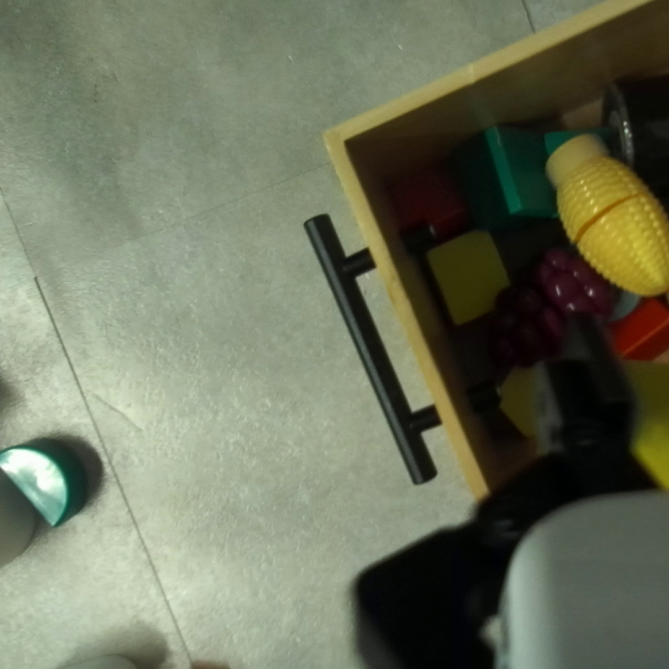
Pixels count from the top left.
### In this picture, how far from the camera is the green faceted block at column 42, row 465, in inches? Just the number.
14.3

### How long do you think the green faceted block at column 42, row 465 is, in inches? Just the number.
1.9

